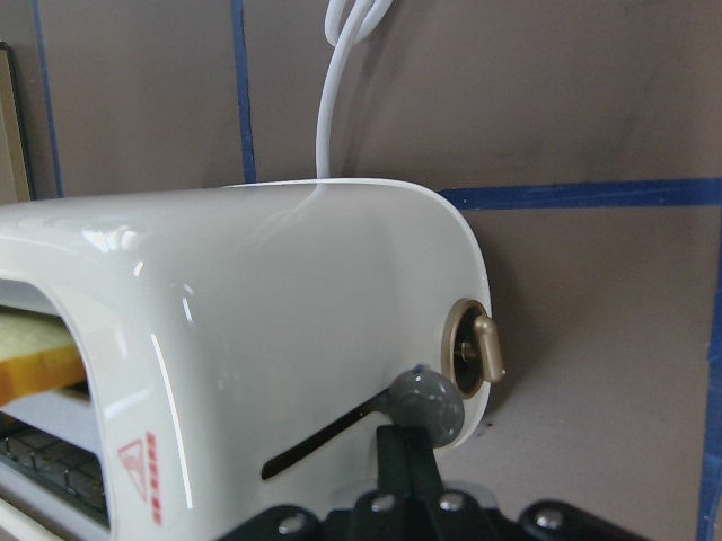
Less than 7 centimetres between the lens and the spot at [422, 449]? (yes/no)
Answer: no
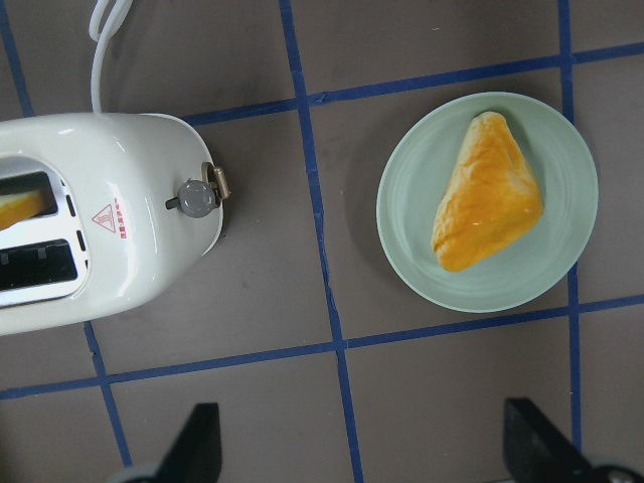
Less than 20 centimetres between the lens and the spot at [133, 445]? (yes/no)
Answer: no
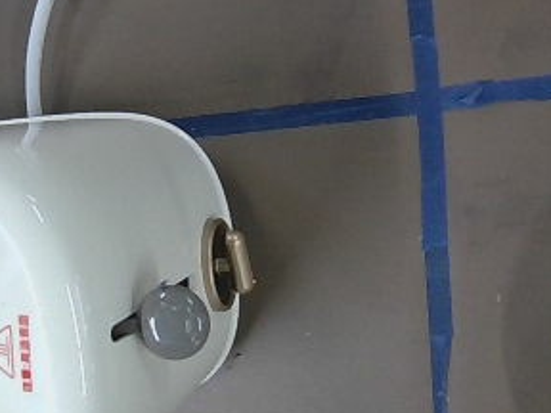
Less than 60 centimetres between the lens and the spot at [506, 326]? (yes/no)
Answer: yes
